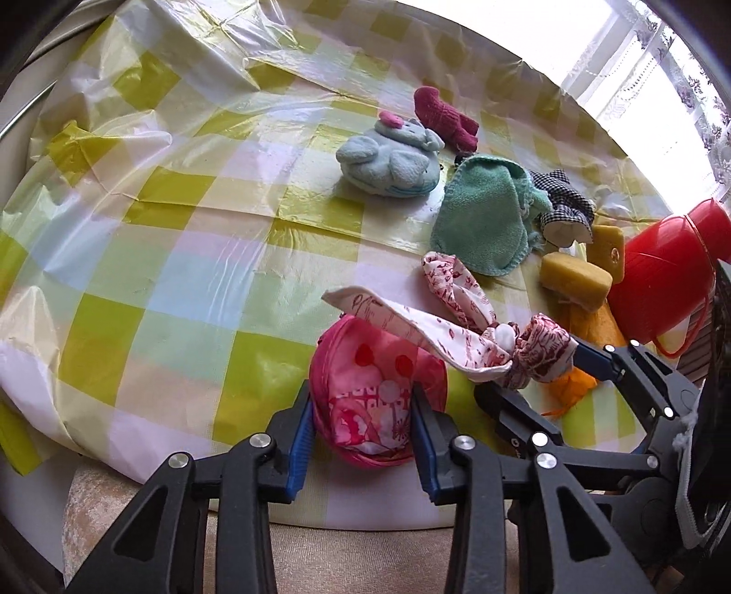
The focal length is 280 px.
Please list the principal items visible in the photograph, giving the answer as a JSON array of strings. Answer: ["checked tablecloth", "round pink fabric item", "knotted patterned cloth", "light blue plush toy", "dark pink fabric item", "green cloth", "black and white checked fabric item", "yellow blocks", "red container", "orange cloth", "black robotic grippers", "lace curtain"]
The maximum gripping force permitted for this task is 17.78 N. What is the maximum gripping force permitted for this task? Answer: 17.78 N
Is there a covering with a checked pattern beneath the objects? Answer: Yes, the objects rest on a covering with a checked pattern.
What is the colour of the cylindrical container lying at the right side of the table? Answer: The cylindrical container is red.
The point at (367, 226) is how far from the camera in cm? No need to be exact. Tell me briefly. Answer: Around 18 centimetres.
